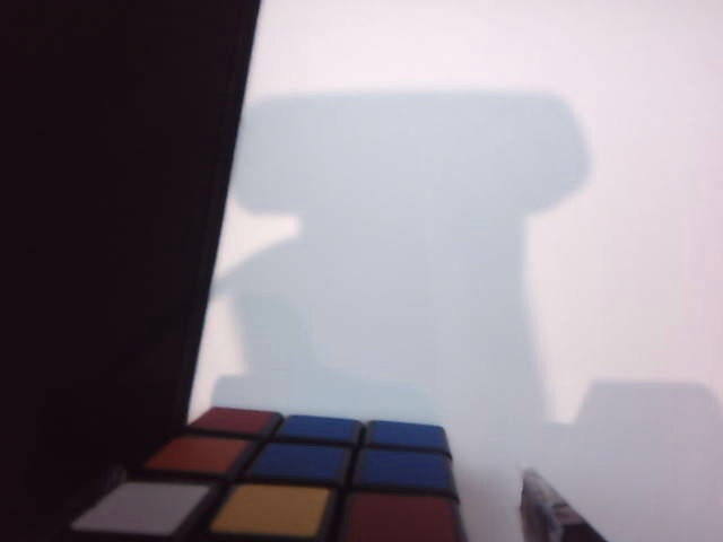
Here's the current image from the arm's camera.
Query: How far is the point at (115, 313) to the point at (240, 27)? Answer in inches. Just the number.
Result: 3.0
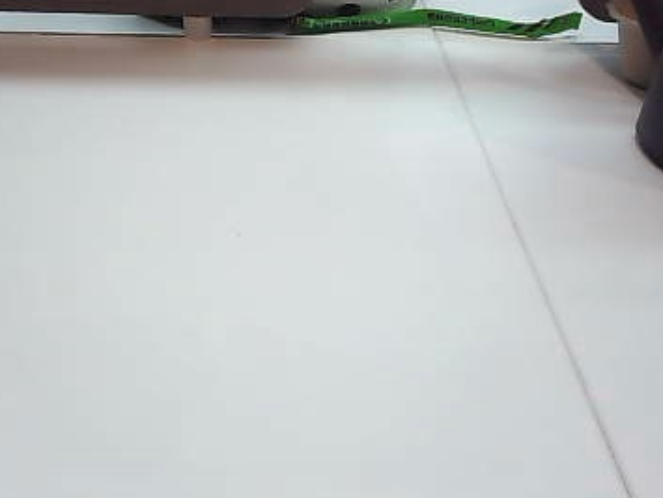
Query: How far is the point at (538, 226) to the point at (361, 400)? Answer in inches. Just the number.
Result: 6.6
